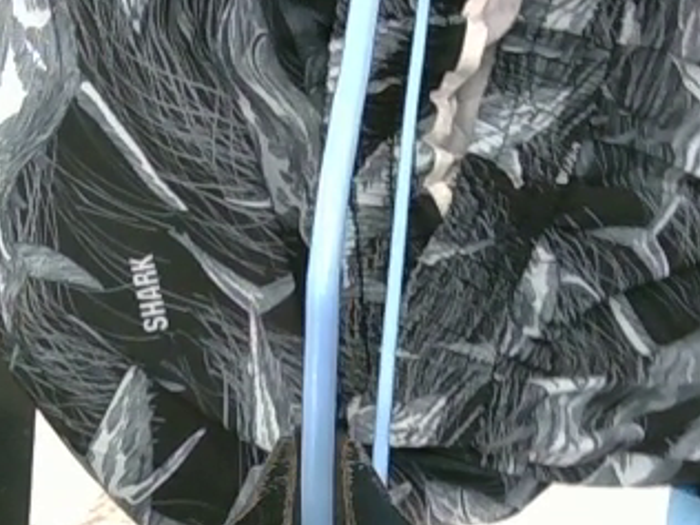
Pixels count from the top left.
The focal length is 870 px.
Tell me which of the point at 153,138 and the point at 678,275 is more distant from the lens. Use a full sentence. Comparing the point at 153,138 with the point at 678,275, the object at greater depth is the point at 678,275.
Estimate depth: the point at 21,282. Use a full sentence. The image puts the point at 21,282 at a depth of 291 millimetres.
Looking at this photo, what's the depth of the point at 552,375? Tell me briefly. The point at 552,375 is at a depth of 307 millimetres.
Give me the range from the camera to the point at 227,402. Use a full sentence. The z-distance from the camera to the point at 227,402 is 292 millimetres.
